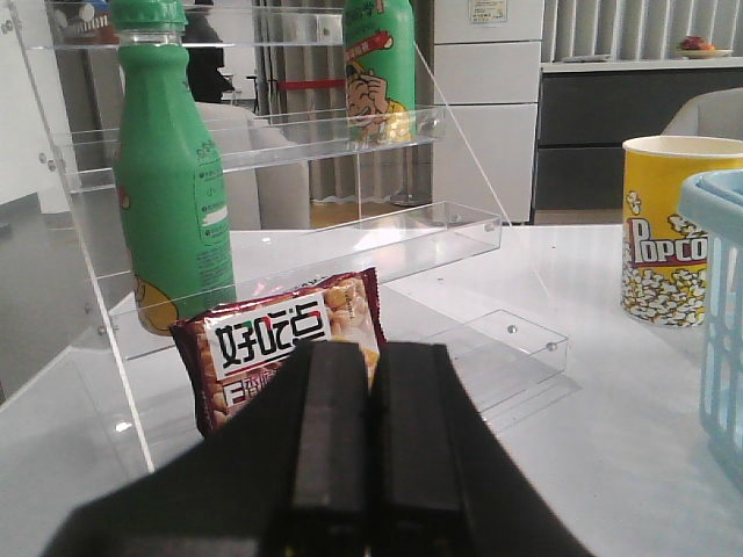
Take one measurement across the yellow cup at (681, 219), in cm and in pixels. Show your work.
Actual size: about 19.8 cm
Opposite edges: (679, 326), (683, 136)
Apparent size = sqrt((683 - 679)^2 + (326 - 136)^2) = 190 px
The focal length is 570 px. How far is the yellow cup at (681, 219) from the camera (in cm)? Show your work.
Distance from the camera = focal length * actual size / apparent size = 570 * 19.8 / 190 = 59.4 cm
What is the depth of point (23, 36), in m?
0.423
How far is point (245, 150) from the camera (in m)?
0.451
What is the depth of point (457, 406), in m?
0.091
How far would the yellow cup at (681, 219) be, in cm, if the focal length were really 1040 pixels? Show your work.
Distance from the camera = focal length * actual size / apparent size = 1040 * 19.8 / 190 = 108.4 cm
